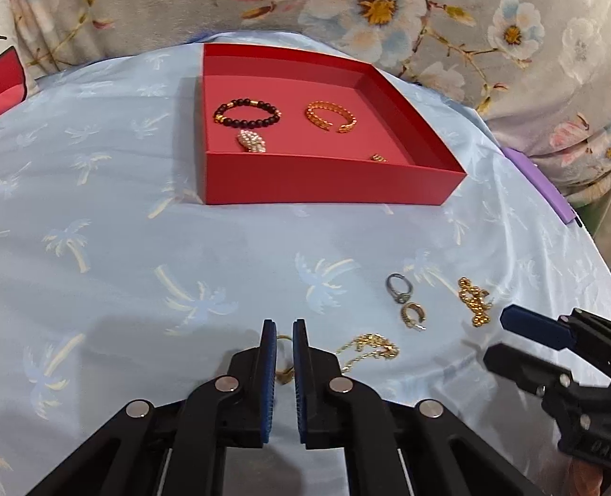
Give the depth of the spot at x=407, y=367 relative to the camera. -> 6.1 inches
Estimate the camera's range to the spot at x=107, y=142. -> 8.8 inches
Quick one: depth of the spot at x=485, y=155? -> 17.5 inches
Depth to the spot at x=235, y=41, please. -> 14.3 inches
Which is nearest the camera out of the spot at x=184, y=205 and the spot at x=198, y=95? -> The spot at x=184, y=205
Looking at this photo, what's the depth of the spot at x=192, y=29? -> 13.7 inches
